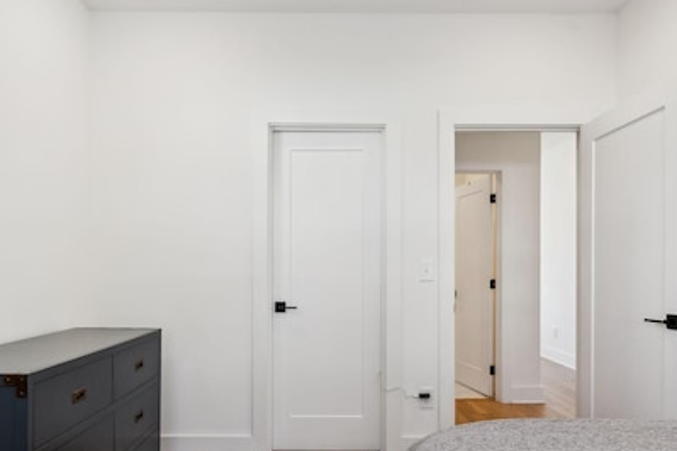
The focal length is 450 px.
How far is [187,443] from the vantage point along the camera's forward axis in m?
2.48

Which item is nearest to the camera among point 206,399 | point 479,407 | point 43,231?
point 43,231

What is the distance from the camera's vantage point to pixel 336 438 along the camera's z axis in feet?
8.59

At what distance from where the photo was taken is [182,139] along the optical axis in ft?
8.72

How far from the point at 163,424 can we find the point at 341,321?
4.01 ft

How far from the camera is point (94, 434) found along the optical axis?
1.59 metres

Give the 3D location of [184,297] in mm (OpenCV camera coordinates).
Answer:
(-920, 435, 2579)

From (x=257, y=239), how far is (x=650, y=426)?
199 centimetres

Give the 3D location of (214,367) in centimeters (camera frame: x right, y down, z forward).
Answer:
(-74, 85, 255)

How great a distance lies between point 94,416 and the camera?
63.0 inches

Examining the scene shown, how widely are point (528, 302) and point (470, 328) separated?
1.87ft

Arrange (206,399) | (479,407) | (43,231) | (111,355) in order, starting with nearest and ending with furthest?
1. (111,355)
2. (43,231)
3. (206,399)
4. (479,407)

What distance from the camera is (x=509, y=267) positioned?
381 cm

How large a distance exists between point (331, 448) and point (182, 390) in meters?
0.97

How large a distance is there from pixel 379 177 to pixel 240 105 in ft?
3.05

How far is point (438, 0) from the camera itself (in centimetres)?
267

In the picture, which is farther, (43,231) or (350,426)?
(350,426)

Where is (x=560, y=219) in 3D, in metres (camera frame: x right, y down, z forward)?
(2.70, -0.04, 5.63)

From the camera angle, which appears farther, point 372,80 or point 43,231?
point 372,80

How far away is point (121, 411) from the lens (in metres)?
1.83

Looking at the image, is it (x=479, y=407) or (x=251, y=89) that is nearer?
(x=251, y=89)

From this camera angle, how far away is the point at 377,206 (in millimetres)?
2773

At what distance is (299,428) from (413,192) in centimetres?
158
